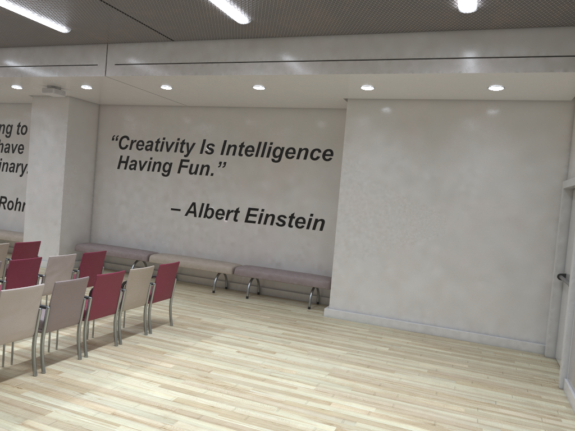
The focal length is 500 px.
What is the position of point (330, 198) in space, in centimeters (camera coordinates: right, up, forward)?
(77, 31, 892)

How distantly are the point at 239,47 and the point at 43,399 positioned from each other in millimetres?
4929

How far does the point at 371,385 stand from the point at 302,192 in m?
4.56

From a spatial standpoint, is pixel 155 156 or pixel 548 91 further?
pixel 155 156

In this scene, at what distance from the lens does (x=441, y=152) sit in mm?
7420

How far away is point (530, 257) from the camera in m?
7.00

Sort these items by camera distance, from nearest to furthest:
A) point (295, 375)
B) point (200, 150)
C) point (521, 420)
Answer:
1. point (521, 420)
2. point (295, 375)
3. point (200, 150)

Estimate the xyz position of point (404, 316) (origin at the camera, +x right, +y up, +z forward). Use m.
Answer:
(1.79, -1.54, 7.63)

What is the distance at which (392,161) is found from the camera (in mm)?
7683

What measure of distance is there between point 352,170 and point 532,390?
396 centimetres

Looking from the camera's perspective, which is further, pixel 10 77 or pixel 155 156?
pixel 155 156

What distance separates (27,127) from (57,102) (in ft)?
6.53

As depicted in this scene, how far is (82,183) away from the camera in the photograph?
1052 cm

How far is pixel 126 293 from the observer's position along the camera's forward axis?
229 inches

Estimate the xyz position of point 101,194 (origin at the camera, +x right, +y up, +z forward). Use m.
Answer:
(-4.01, 0.47, 10.77)

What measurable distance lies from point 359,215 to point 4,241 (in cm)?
882

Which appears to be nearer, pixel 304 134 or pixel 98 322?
pixel 98 322

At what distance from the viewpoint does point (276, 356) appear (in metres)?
5.86

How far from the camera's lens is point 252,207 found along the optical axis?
948 centimetres

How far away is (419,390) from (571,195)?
3.53 meters

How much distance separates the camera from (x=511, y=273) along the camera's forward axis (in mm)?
7088

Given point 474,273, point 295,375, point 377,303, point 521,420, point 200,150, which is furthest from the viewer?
point 200,150

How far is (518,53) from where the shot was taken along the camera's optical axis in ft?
18.5
